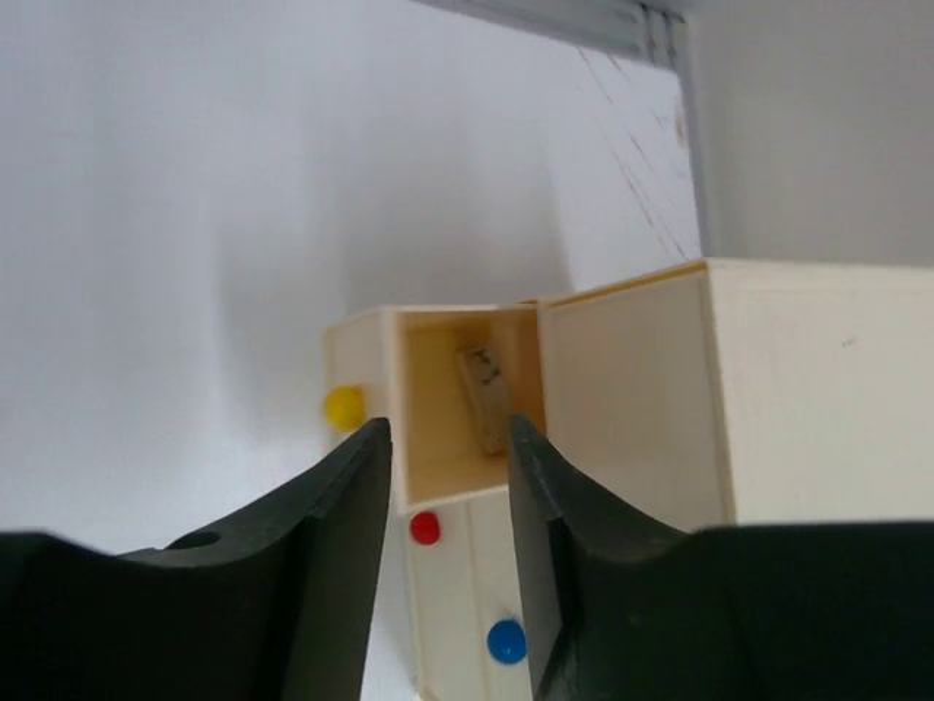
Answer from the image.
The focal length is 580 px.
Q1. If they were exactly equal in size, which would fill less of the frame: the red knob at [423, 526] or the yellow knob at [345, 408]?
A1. the red knob

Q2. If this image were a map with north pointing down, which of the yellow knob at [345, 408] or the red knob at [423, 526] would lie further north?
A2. the red knob

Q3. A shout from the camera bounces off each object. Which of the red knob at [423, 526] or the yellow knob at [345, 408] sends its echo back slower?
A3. the red knob

